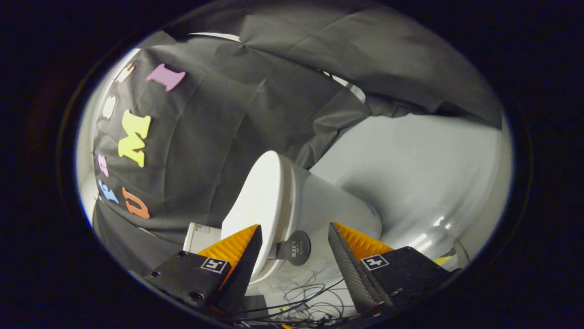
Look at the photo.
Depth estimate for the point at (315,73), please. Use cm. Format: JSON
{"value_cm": 70}

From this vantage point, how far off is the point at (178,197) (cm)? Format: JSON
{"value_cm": 83}

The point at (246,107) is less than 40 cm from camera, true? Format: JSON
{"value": false}

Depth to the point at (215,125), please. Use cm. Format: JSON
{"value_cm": 79}

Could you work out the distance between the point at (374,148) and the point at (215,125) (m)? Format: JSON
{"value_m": 0.91}

